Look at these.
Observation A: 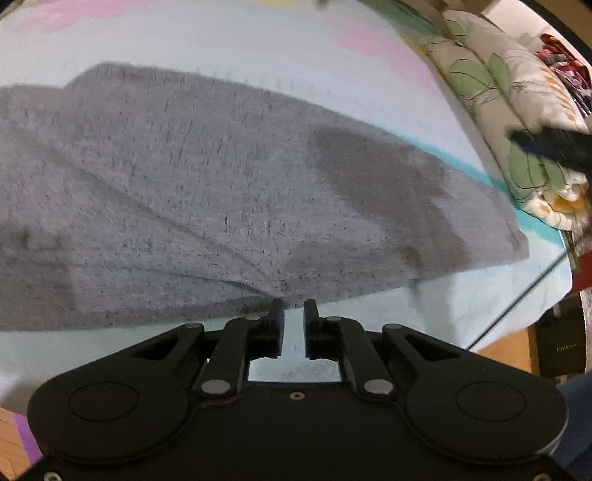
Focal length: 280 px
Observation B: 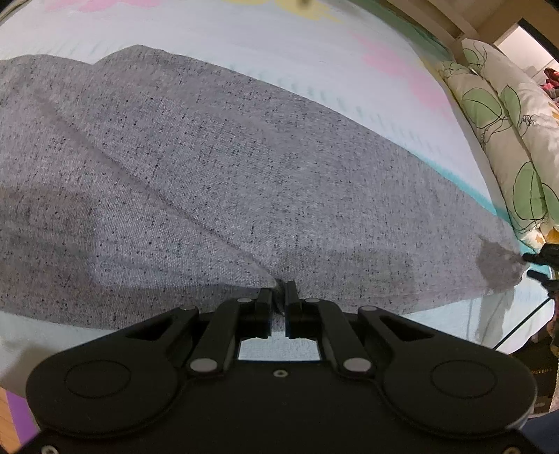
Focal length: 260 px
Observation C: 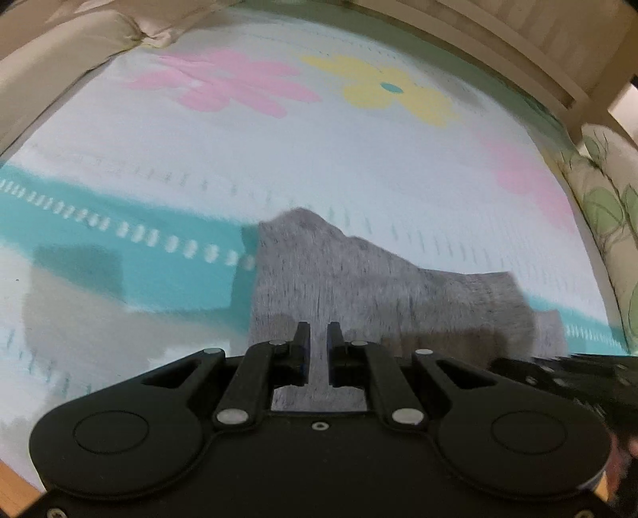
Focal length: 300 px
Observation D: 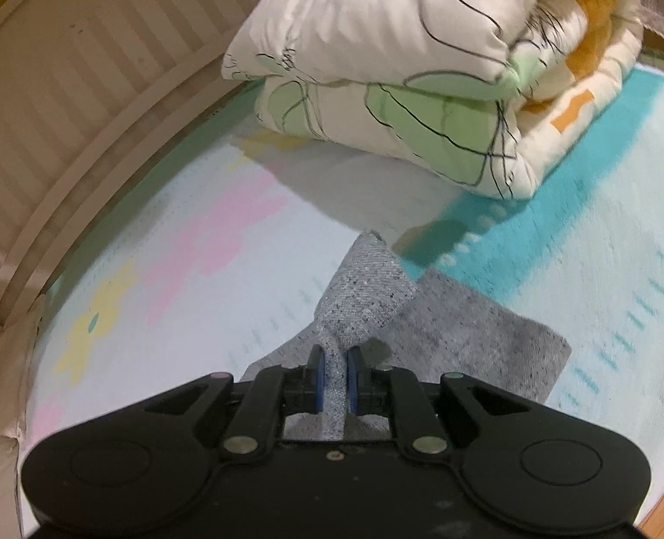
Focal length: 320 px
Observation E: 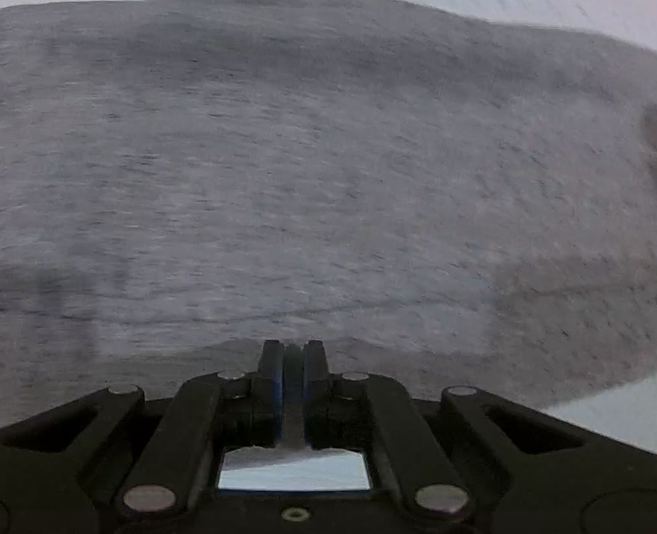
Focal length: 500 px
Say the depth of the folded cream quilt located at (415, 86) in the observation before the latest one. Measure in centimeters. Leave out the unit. 19.2
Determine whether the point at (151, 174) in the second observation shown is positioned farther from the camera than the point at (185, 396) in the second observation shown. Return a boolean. true
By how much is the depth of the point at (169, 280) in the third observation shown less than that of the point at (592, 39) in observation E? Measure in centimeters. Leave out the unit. 6.1
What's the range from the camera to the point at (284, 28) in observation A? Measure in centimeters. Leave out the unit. 36.5
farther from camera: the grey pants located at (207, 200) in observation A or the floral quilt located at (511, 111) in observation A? floral quilt
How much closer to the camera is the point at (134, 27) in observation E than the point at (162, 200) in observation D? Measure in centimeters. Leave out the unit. 52.7
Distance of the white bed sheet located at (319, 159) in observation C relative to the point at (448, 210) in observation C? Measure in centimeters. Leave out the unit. 19.0
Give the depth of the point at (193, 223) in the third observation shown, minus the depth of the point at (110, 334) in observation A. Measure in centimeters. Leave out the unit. 11.7
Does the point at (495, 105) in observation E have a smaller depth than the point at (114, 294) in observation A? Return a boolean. false
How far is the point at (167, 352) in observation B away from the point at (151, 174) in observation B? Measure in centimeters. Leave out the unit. 12.1
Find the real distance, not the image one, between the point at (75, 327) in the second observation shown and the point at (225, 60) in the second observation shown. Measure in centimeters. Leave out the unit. 27.8
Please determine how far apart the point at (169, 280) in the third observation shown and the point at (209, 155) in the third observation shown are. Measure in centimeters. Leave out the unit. 16.3
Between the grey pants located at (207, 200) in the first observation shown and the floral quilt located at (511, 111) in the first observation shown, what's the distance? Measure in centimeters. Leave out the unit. 69.7
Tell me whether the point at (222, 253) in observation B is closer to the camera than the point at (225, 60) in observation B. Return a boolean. true
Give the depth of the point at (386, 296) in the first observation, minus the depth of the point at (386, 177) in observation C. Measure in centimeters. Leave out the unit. -14.9
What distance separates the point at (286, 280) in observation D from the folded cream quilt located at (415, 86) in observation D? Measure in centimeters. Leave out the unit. 23.2
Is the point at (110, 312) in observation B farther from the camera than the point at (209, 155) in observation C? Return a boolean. false
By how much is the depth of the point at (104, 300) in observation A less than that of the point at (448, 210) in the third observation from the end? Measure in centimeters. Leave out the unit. 23.6
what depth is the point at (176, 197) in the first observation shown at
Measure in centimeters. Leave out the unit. 18.4
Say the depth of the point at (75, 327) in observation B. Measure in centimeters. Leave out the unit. 10.3
